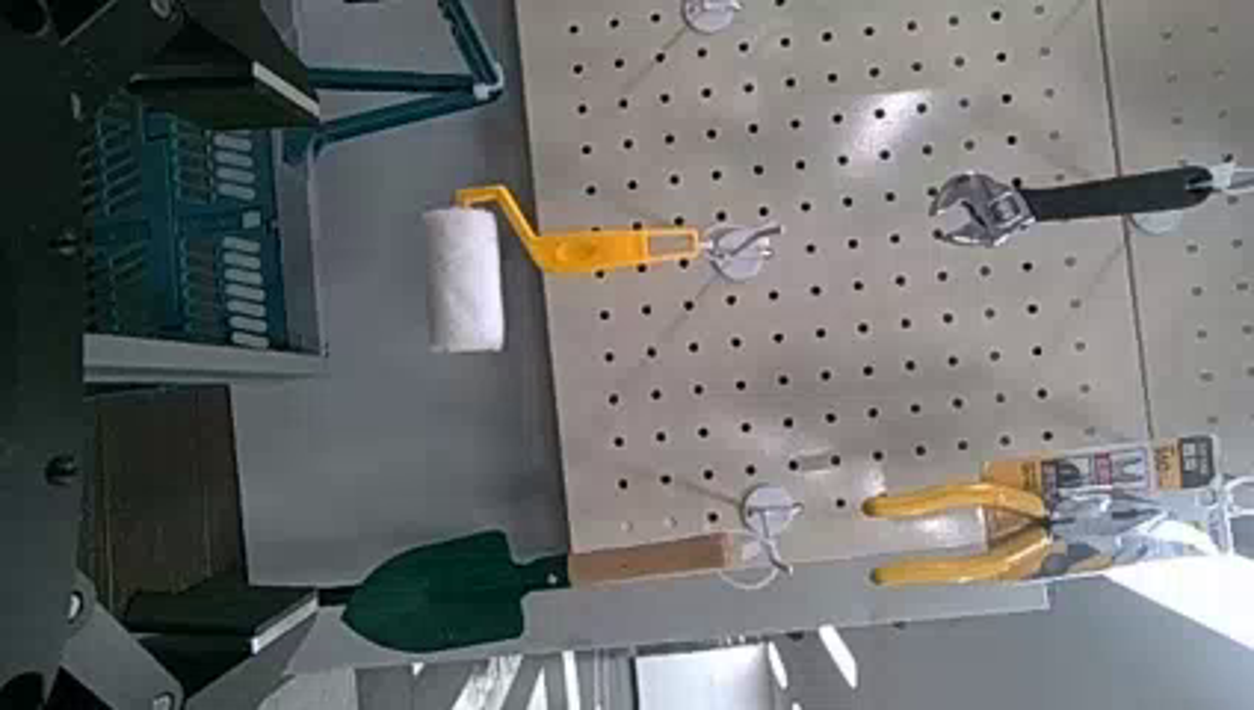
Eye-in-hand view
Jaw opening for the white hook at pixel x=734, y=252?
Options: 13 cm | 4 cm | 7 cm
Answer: 4 cm
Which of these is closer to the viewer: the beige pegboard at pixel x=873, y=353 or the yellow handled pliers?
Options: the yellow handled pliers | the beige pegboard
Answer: the yellow handled pliers
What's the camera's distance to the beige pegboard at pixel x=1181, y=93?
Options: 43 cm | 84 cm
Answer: 43 cm
